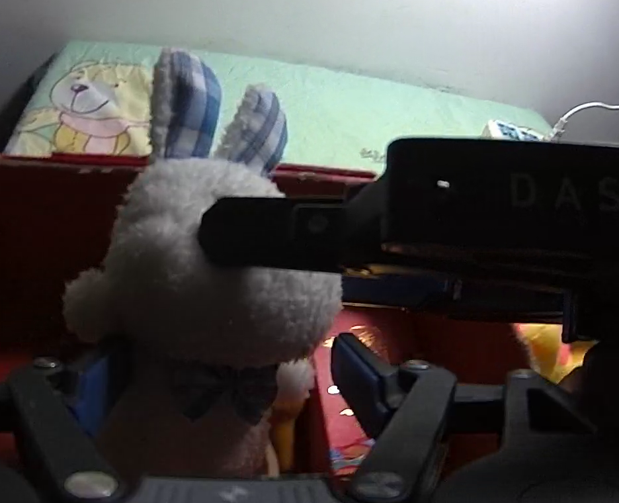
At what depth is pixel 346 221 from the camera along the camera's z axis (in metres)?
0.11

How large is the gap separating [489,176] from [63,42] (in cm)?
65.0

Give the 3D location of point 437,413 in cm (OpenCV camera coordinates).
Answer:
(2.5, 3.1, 8.8)

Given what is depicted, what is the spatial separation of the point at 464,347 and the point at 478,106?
1.740 feet

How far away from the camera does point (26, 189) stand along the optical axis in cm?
23.0

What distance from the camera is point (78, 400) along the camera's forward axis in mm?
98

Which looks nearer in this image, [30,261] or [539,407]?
[539,407]

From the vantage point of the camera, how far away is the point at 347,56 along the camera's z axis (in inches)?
26.69

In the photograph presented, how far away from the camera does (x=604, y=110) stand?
0.86m

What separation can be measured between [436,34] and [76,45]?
20.12 inches

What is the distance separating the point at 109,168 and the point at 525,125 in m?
0.63

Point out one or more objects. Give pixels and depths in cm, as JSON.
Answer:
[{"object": "red box", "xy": [25, 258], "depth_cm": 25.6}, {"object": "grey plush rabbit", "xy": [204, 271], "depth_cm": 12.7}]

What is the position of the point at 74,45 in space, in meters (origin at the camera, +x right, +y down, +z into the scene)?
(-0.292, -0.261, 0.535)

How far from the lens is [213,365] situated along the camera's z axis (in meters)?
0.14

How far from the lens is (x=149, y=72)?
52.6 cm

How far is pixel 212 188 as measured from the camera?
0.14 meters

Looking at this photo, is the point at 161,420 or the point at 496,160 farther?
the point at 161,420

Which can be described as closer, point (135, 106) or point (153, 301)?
point (153, 301)
